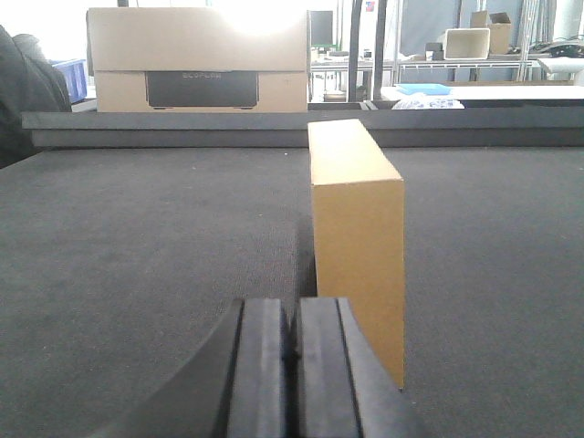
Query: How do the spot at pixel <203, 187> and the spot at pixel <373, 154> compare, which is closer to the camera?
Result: the spot at pixel <373, 154>
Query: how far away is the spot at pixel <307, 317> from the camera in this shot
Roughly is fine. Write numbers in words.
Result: one hundred one millimetres
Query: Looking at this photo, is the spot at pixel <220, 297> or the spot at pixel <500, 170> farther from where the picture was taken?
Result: the spot at pixel <500, 170>
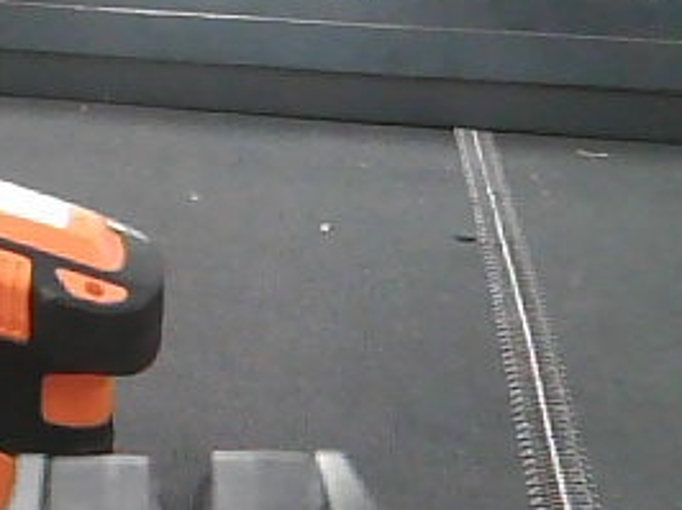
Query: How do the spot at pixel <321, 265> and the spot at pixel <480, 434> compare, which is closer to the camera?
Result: the spot at pixel <480, 434>
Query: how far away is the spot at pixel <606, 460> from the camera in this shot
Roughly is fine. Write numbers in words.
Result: six hundred eight millimetres
